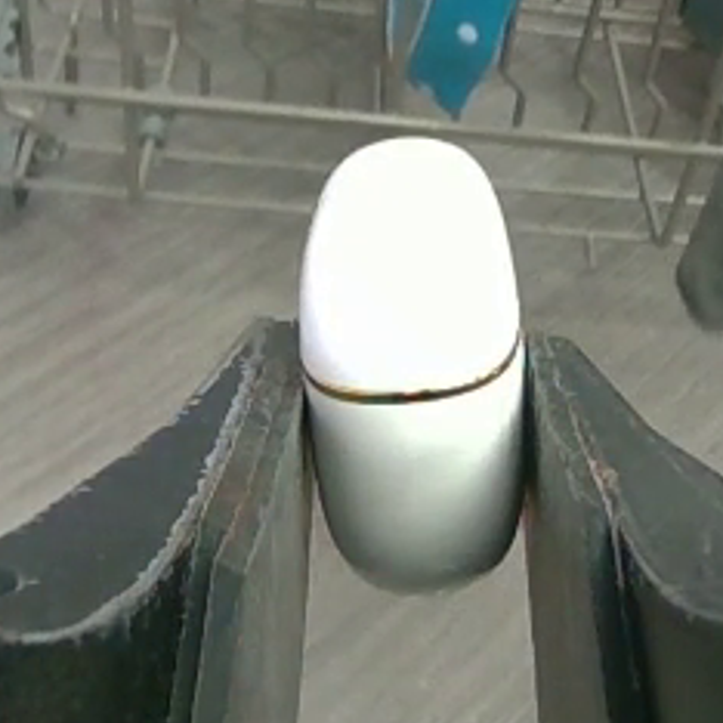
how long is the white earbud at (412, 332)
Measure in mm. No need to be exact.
It measures roughly 48 mm.
